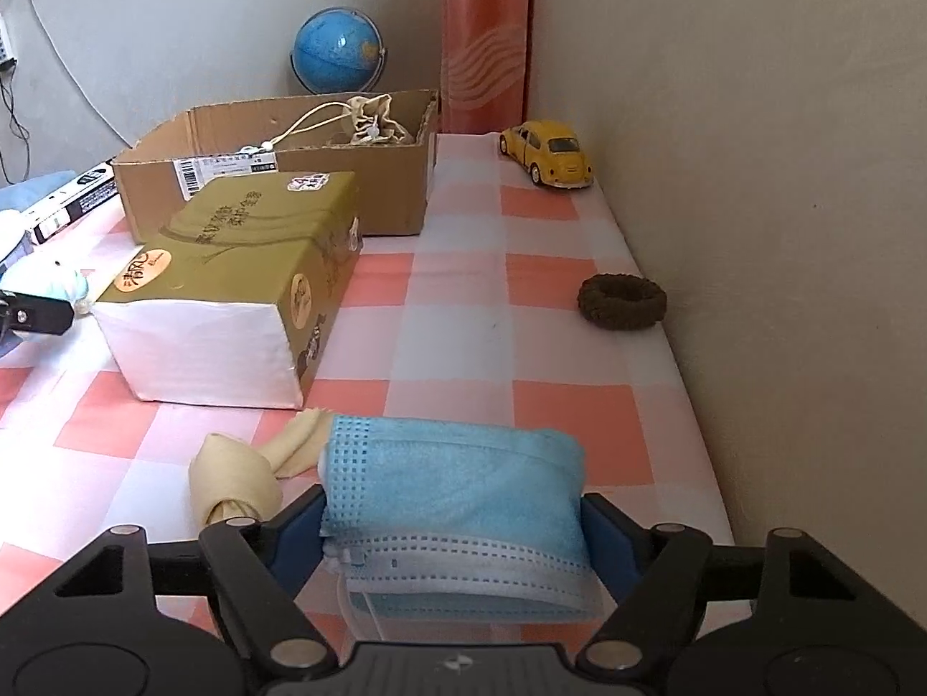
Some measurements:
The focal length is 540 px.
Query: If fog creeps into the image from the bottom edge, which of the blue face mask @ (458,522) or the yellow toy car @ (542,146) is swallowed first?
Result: the blue face mask
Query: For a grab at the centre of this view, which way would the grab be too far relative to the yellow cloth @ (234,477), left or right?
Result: right
